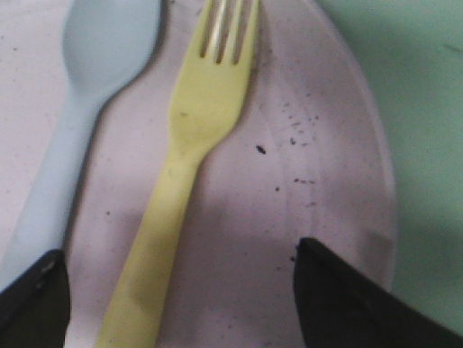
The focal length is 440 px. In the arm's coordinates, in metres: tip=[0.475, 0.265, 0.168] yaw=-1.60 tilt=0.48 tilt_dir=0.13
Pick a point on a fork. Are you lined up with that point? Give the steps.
Fork: pixel (211, 87)
Where the gripper would land: (196, 261)
Offset right in the image ≈ 0.007 m
Offset up in the image ≈ 0.058 m
Image right, in the arm's axes = (cos(yaw), sin(yaw)) = (cos(-1.60), sin(-1.60)) = (-0.029, -1.000)
Image up, in the arm's axes = (-sin(yaw), cos(yaw)) = (1.000, -0.029)
Move = offset right × image right + offset up × image up = 0.007 × (-0.029, -1.000) + 0.058 × (1.000, -0.029) = (0.058, -0.009) m
New position = tip + move = (0.475, 0.265) + (0.058, -0.009) = (0.533, 0.256) m
Distance to move = √(0.058² + (-0.009)²) = 0.059 m
Lined up (within 0.02 m)? 0.059 ≥ 0.02, so no
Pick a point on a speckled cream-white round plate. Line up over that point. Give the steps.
Speckled cream-white round plate: pixel (301, 169)
Where the gripper would land: (196, 261)
Offset right in the image ≈ 0.037 m
Offset up in the image ≈ 0.031 m
Image right, in the arm's axes = (cos(yaw), sin(yaw)) = (cos(-1.60), sin(-1.60)) = (-0.029, -1.000)
Image up, in the arm's axes = (-sin(yaw), cos(yaw)) = (1.000, -0.029)
Move = offset right × image right + offset up × image up = 0.037 × (-0.029, -1.000) + 0.031 × (1.000, -0.029) = (0.030, -0.038) m
New position = tip + move = (0.475, 0.265) + (0.030, -0.038) = (0.505, 0.227) m
Distance to move = √(0.030² + (-0.038)²) = 0.048 m
Already lined up (within 0.02 m)? 0.048 ≥ 0.02, so no
